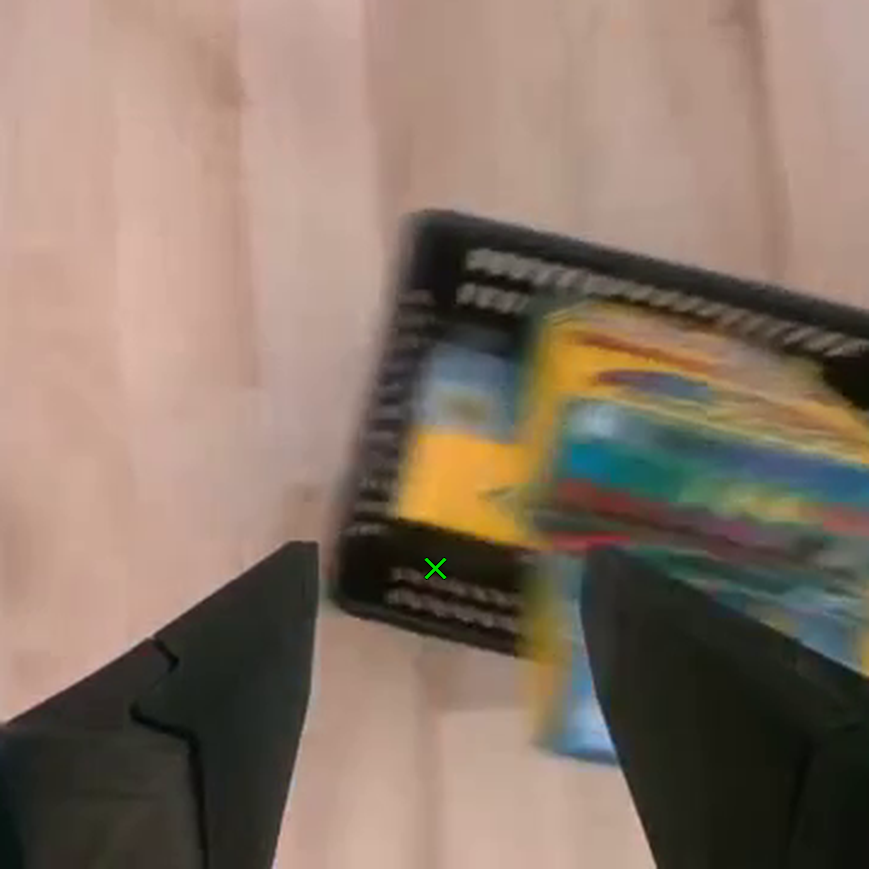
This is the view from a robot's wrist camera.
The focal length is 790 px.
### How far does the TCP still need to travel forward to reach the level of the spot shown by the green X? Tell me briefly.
Roughly 0.079 m.

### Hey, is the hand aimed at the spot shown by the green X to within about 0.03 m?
No

